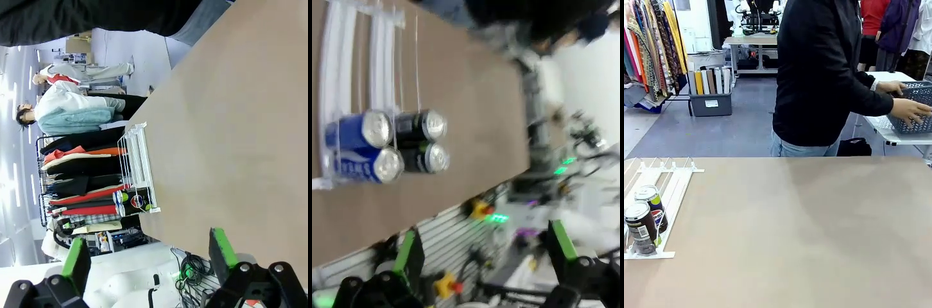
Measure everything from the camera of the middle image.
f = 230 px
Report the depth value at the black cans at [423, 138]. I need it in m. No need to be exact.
0.38 m, roughly.
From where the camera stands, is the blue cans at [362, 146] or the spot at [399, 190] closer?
It looks like the blue cans at [362, 146] is nearer.
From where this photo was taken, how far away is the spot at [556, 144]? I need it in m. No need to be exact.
I'd say 2.79 m.
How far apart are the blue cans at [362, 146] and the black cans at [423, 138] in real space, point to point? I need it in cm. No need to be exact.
Close to 11 cm.
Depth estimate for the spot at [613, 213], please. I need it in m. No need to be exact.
Approximately 3.43 m.
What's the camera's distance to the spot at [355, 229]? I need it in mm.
Somewhere near 399 mm.
